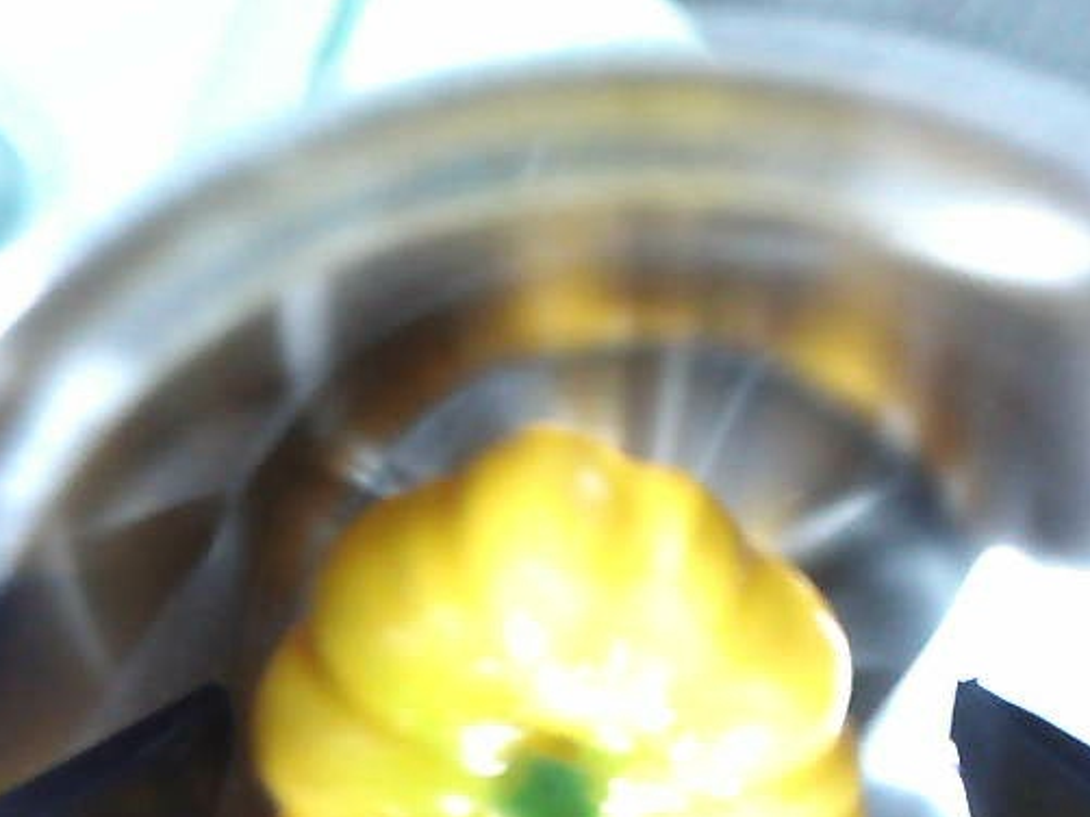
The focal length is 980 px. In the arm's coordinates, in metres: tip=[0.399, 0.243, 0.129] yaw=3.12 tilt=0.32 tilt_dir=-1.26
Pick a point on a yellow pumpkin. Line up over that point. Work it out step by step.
Yellow pumpkin: at (563, 811)
Spot straight below the gripper: (598, 714)
Gap right in the picture ≈ -0.003 m
Gap up in the picture ≈ -0.008 m
Picture right, in the arm's axes = (cos(yaw), sin(yaw)) = (cos(3.12), sin(3.12)) = (-1.000, 0.022)
Picture up, in the arm's axes = (-sin(yaw), cos(yaw)) = (-0.022, -1.000)
Move = gap right × picture right + gap up × picture up = -0.003 × (-1.000, 0.022) + (-0.008) × (-0.022, -1.000) = (0.003, 0.008) m
Target = tip + move = (0.399, 0.243) + (0.003, 0.008) = (0.402, 0.251) m
Distance to move = √(0.003² + 0.008²) = 0.009 m
Lined up before moving (within 0.02 m)? 0.009 < 0.02, so yes
